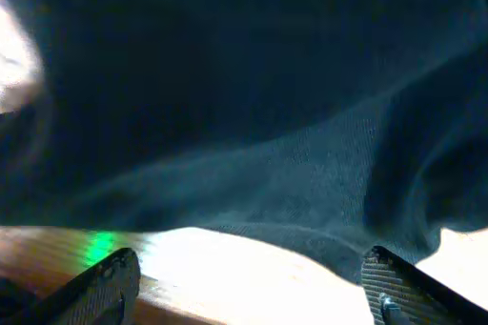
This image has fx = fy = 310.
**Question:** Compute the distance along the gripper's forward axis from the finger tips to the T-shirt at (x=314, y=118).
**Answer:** That'd be 2.2 cm.

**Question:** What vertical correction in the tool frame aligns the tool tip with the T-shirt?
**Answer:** Moving 3.9 cm up aligns it.

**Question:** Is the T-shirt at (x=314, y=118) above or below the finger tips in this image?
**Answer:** The T-shirt at (x=314, y=118) appears above the finger tips in the image.

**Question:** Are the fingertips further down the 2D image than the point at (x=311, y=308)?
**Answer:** No.

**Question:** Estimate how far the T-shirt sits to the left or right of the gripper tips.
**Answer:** Roughly 2.0 cm to the right.

